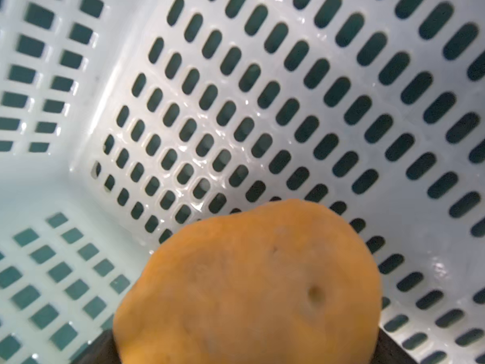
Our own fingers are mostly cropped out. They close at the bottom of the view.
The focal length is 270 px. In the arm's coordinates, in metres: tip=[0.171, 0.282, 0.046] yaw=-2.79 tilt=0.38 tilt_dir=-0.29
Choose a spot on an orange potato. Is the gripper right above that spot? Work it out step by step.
Orange potato: at (246, 318)
Going straight down, the gripper lands at: (235, 351)
Gap right in the image ≈ 0.008 m
Gap up in the image ≈ 0.024 m
Image right, in the arm's axes = (cos(yaw), sin(yaw)) = (cos(-2.79), sin(-2.79)) = (-0.939, -0.344)
Image up, in the arm's axes = (-sin(yaw), cos(yaw)) = (0.344, -0.939)
Move = gap right × image right + gap up × image up = 0.008 × (-0.939, -0.344) + 0.024 × (0.344, -0.939) = (0.001, -0.025) m
Target = tip + move = (0.171, 0.282) + (0.001, -0.025) = (0.172, 0.257) m
Distance to move = √(0.001² + (-0.025)²) = 0.025 m
Lined up (within 0.02 m)? 0.025 ≥ 0.02, so no
